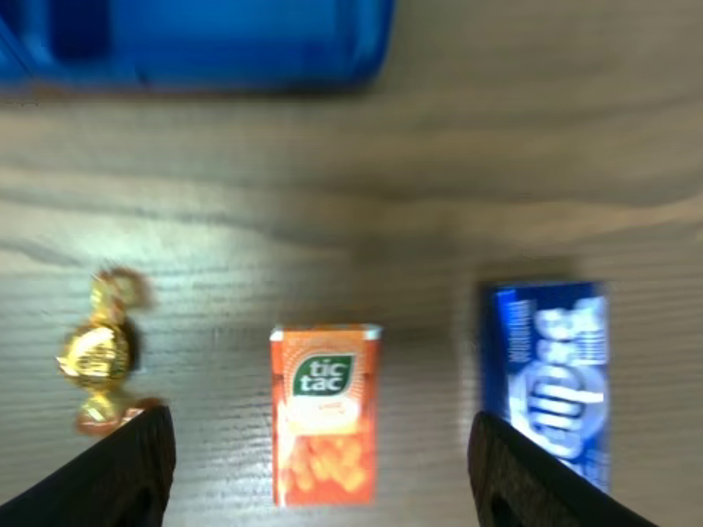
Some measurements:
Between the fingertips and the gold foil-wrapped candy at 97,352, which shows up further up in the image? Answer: the gold foil-wrapped candy at 97,352
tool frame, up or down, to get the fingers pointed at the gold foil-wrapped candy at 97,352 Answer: down
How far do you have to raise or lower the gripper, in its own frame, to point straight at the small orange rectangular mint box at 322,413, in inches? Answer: down 1.9 in
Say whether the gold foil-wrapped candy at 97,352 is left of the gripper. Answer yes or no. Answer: yes
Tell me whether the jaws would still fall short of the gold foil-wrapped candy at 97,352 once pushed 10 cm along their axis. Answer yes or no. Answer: no
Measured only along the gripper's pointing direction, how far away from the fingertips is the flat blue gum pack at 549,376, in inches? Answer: approx. 2.6 in
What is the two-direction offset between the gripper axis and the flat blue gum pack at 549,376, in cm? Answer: right 8.0 cm / down 3.6 cm
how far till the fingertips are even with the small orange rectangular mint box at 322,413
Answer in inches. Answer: approx. 2.2 in
